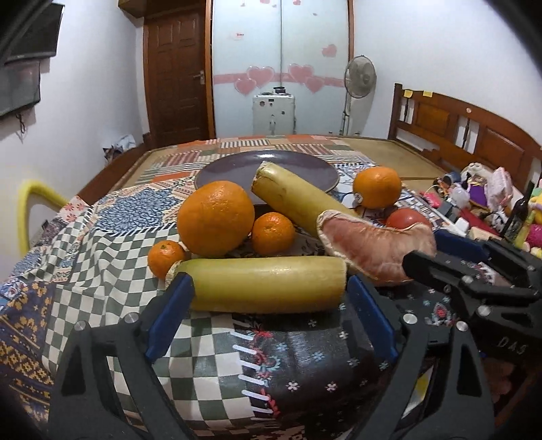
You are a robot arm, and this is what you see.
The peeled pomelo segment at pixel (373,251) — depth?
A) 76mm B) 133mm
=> B
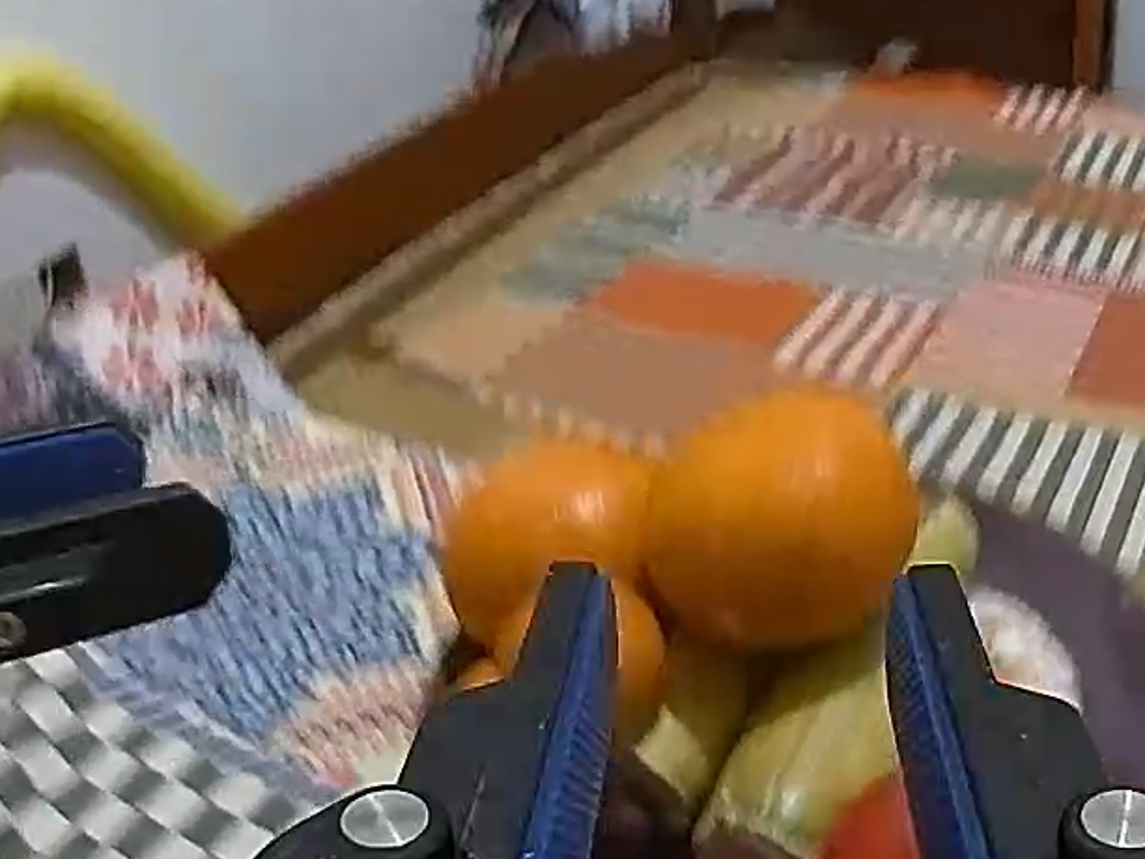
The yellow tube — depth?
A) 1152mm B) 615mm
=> A
